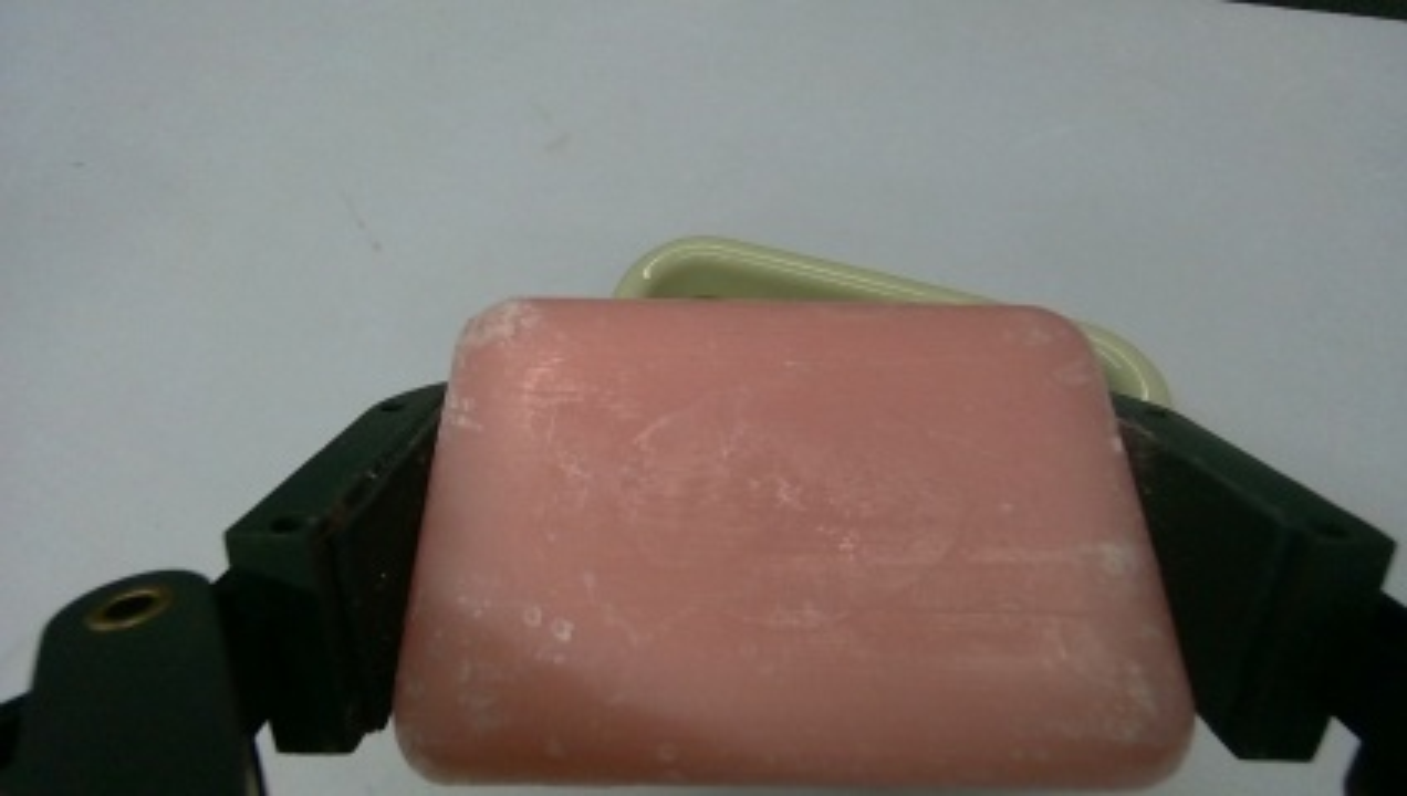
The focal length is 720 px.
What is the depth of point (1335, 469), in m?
0.160
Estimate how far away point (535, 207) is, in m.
0.238
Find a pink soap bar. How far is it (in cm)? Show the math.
Pixel: (788, 568)
Edge pixels: (424, 539), (1151, 545)
Size in the image = √((1151 - 424)² + (545 - 539)²) = 727 px
Real size ≈ 7.1 cm
Distance = focal length · real size / size in the image = 720 · 7.1 / 727 = 7.0 cm
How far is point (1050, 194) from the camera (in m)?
0.209
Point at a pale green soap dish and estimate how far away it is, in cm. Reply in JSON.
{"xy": [695, 266], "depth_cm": 17.8}
